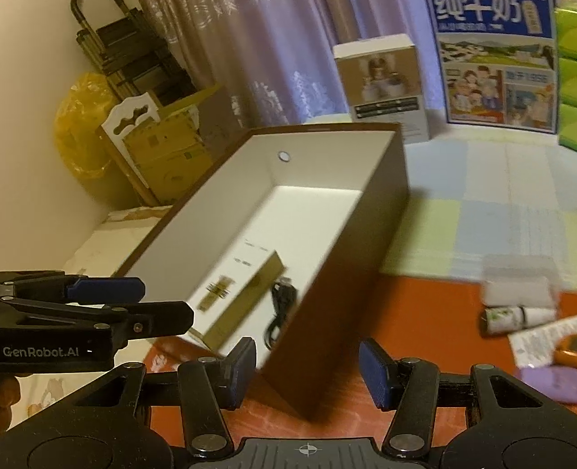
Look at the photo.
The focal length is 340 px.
Q: What is the depth value of the surface at (422,204)? Measure in mm. Just the number.
A: 445
Q: What's the camera depth reading for the surface at (73,203)? Measure in mm. Just the number.
A: 1410
Q: Tell me the distance between the surface at (392,53) and the surface at (422,204). Measure in mm. Just the number.
A: 247
